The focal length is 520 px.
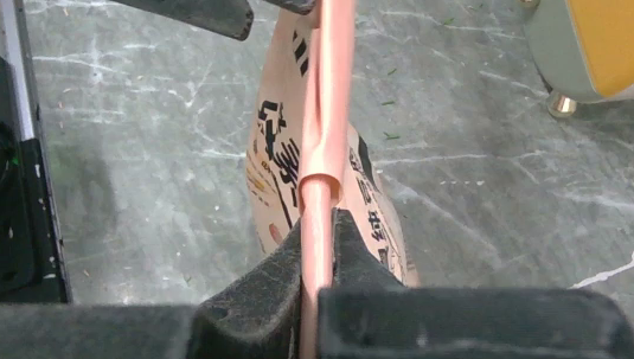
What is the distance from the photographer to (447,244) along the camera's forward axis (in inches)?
15.58

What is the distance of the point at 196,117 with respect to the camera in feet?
1.420

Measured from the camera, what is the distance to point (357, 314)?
0.034 metres

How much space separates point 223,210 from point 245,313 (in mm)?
338

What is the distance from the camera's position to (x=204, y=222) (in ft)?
1.334

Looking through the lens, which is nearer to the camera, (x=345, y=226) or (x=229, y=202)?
(x=345, y=226)

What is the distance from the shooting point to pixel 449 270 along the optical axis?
39.0 centimetres

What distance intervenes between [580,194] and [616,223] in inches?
1.39

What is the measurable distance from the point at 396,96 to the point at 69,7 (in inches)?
12.02

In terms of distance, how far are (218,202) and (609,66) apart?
0.294 m

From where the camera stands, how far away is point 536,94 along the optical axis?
43.1cm

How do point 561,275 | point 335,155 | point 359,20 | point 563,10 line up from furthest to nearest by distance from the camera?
1. point 359,20
2. point 561,275
3. point 563,10
4. point 335,155

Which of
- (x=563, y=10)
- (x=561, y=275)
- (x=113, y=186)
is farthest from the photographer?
(x=113, y=186)

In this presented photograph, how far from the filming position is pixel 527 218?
400mm

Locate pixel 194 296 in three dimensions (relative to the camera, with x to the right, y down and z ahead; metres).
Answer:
(-0.090, 0.086, 0.390)

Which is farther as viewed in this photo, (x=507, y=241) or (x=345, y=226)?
(x=507, y=241)

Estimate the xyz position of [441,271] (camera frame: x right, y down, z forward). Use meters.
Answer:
(0.095, 0.070, 0.390)

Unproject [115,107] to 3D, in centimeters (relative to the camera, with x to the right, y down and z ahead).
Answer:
(-16.8, -6.1, 43.8)

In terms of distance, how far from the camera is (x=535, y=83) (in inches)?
17.11

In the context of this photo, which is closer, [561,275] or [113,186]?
[561,275]

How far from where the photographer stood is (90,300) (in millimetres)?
392

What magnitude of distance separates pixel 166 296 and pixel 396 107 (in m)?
0.235

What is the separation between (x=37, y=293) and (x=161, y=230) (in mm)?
97
